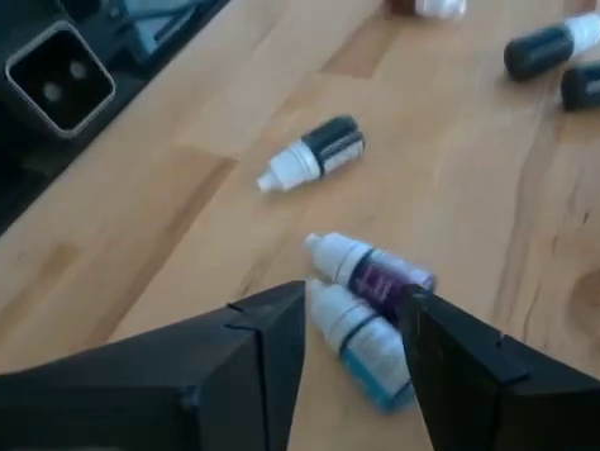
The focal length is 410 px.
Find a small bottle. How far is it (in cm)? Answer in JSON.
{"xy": [329, 146], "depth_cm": 17.3}
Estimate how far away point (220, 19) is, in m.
0.282
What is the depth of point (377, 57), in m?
0.225
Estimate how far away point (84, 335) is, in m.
0.160
